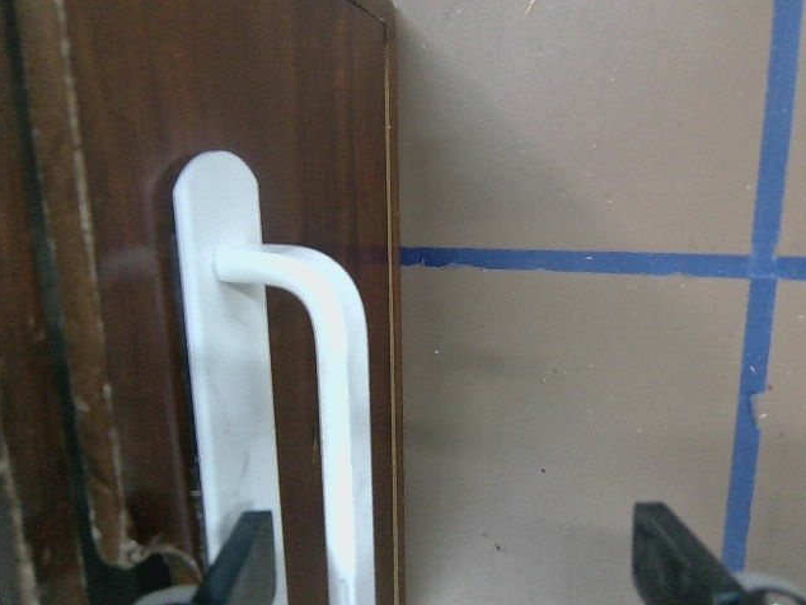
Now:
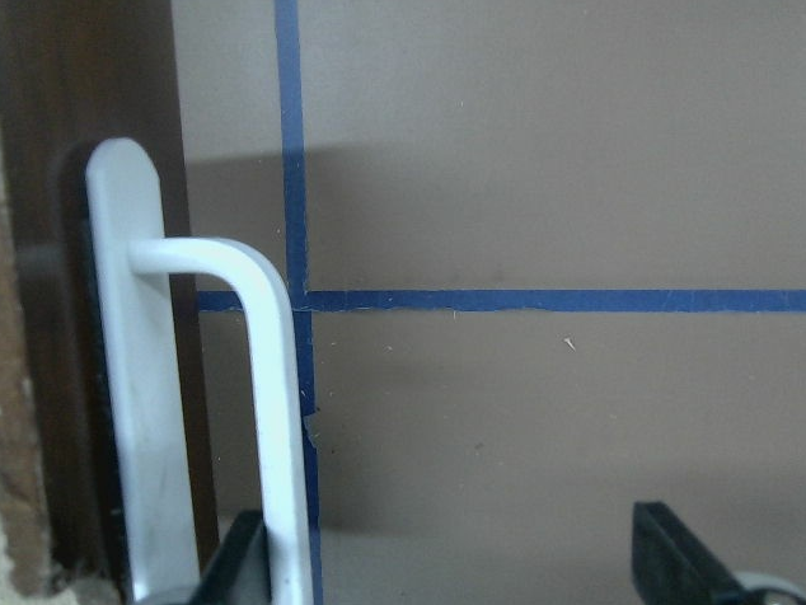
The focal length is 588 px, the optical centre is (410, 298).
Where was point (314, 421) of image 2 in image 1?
[764, 400]
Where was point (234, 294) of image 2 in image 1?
[680, 256]
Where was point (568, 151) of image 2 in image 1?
out of view
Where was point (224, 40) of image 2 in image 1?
out of view
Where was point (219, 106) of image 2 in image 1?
[690, 42]
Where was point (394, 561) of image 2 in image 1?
out of view
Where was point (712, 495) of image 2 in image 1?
out of view
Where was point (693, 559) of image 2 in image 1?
on the gripper
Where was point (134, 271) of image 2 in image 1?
moved
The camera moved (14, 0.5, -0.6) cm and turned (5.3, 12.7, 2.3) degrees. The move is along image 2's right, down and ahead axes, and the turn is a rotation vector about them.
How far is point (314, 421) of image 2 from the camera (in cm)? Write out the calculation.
Same point in image 1: (764, 400)
Lens distortion: small
With the camera's turn undone = (764, 400) rotated by (-5.3, -12.7, -2.3) degrees = (614, 433)
Disparity in x = 614 − 314 = 300 px
Pixels from centre = 614 − 410 = 204 px
Depth = (focal length × move right − pixels from centre × move ahead) / disparity = (588 × 14 − 204 × (-0.6)) / 300 = (8232 − (-122.4)) / 300 = 8354.4 / 300 = 27.8 cm
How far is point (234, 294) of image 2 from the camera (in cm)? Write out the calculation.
Same point in image 1: (680, 256)
Lens distortion: small
With the camera's turn undone = (680, 256) rotated by (-5.3, -12.7, -2.3) degrees = (533, 304)
Disparity in x = 533 − 234 = 299 px
Pixels from centre = 533 − 410 = 123 px
Depth = (focal length × move right − pixels from centre × move ahead) / disparity = (588 × 14 − 123 × (-0.6)) / 299 = (8232 − (-73.8)) / 299 = 8305.8 / 299 = 27.8 cm
